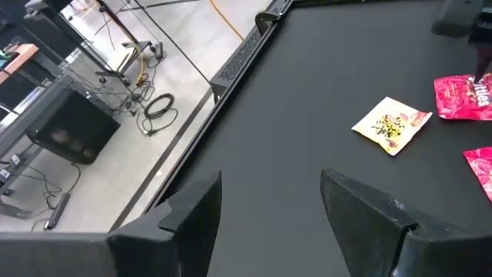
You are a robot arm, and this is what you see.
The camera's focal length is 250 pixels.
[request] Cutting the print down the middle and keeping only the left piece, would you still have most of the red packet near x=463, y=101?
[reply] no
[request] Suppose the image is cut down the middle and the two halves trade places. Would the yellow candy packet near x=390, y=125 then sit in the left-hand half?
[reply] yes
